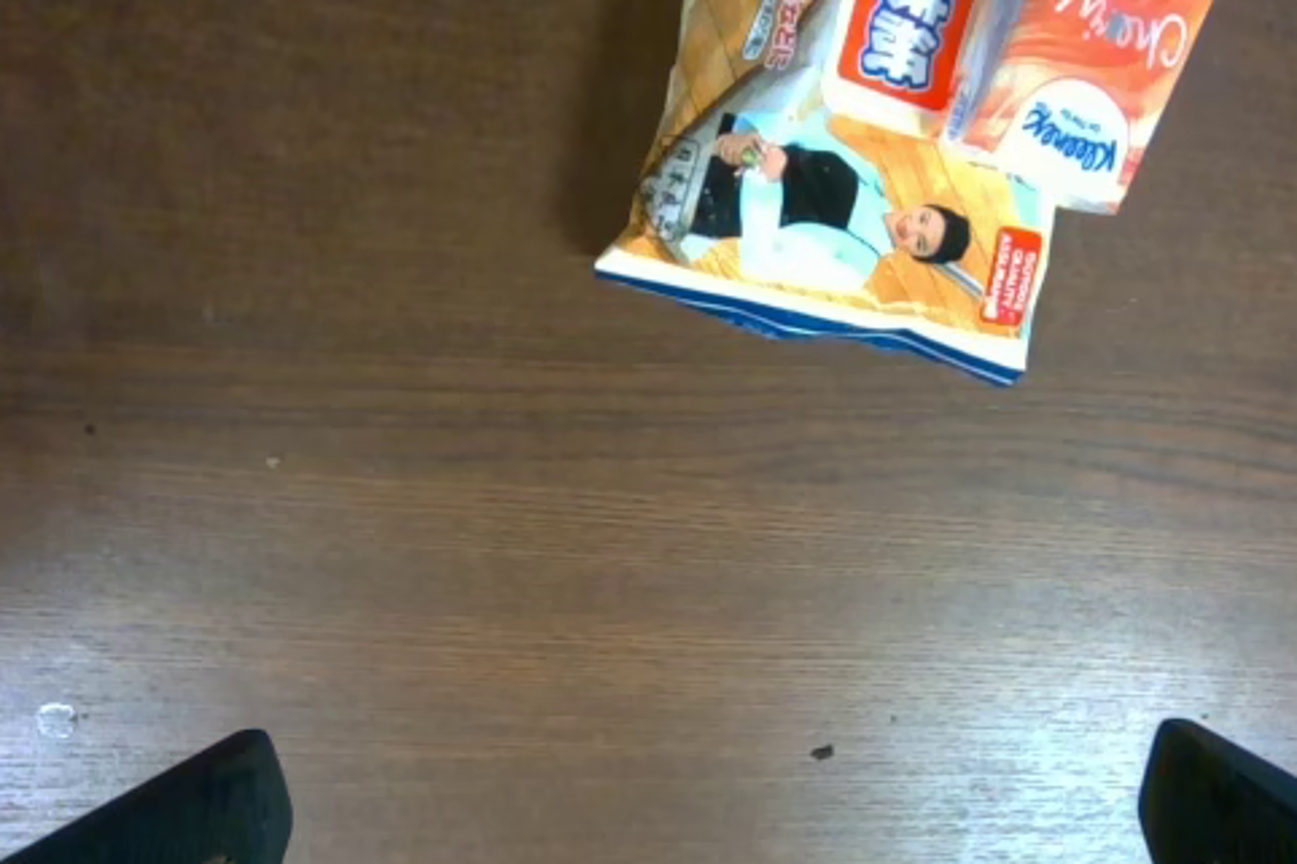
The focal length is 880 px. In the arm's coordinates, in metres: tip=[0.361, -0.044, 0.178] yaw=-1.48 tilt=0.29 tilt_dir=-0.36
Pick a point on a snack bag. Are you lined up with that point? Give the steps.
Snack bag: pixel (822, 224)
Going straight down, the gripper lands at: (643, 456)
Offset right in the picture ≈ 0.045 m
Offset up in the picture ≈ 0.069 m
Picture right, in the arm's axes = (cos(yaw), sin(yaw)) = (cos(-1.48), sin(-1.48)) = (0.091, -0.996)
Picture up, in the arm's axes = (-sin(yaw), cos(yaw)) = (0.996, 0.091)
Move = offset right × picture right + offset up × picture up = 0.045 × (0.091, -0.996) + 0.069 × (0.996, 0.091) = (0.073, -0.039) m
Target = tip + move = (0.361, -0.044) + (0.073, -0.039) = (0.434, -0.083) m
Length of the move = √(0.073² + (-0.039)²) = 0.083 m
Lined up (within 0.02 m)? 0.083 ≥ 0.02, so no
